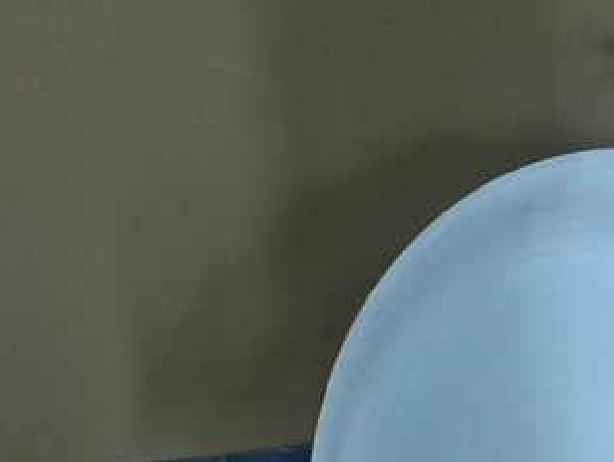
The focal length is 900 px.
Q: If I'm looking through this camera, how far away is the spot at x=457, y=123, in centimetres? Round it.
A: 26 cm
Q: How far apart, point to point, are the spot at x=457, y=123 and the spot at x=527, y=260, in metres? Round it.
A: 0.04 m
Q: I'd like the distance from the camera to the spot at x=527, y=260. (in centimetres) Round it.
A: 26 cm
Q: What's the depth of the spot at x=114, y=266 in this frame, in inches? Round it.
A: 9 in
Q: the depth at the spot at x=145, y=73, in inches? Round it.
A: 9 in
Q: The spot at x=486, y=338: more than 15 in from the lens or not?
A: Nope
